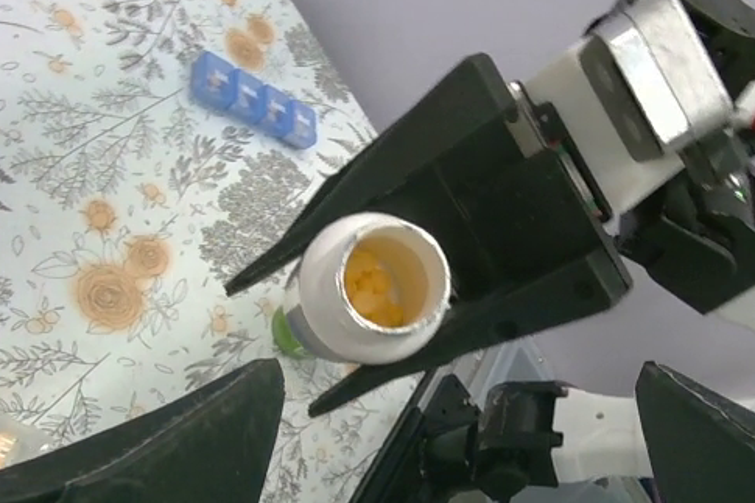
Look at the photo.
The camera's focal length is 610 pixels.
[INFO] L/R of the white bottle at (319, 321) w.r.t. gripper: left
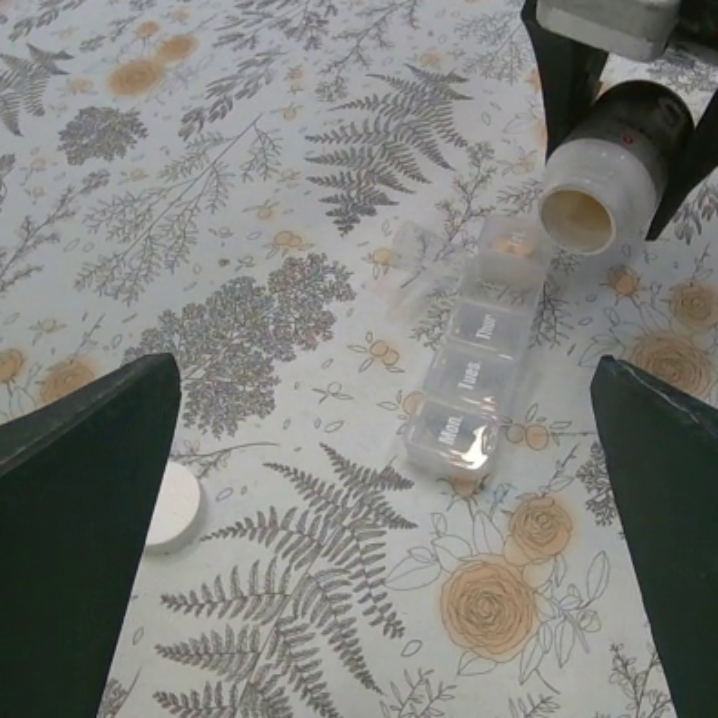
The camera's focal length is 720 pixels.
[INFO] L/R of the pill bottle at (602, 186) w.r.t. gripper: right
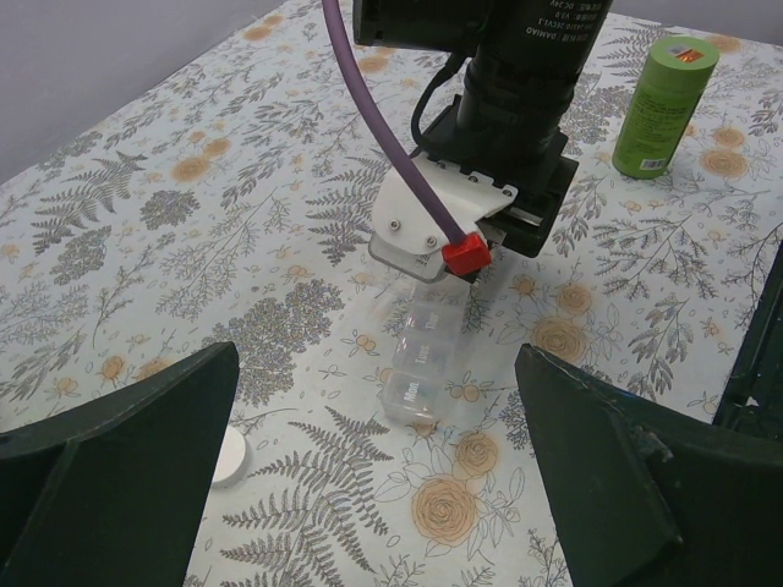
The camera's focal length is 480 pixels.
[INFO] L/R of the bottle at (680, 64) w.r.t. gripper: right
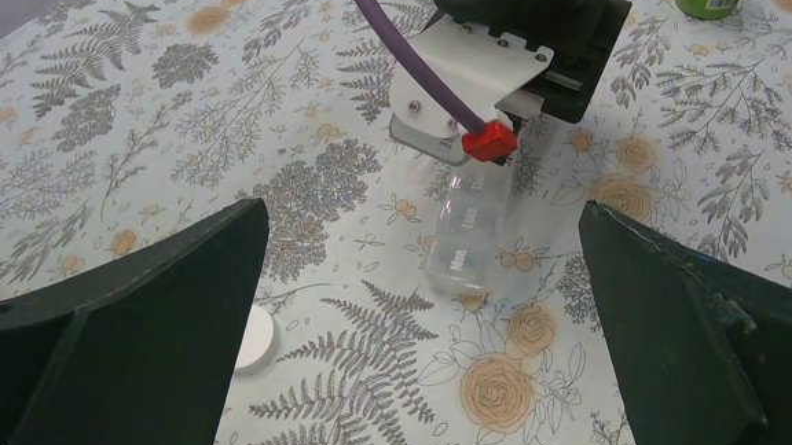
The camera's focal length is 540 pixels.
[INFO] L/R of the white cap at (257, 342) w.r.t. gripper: left
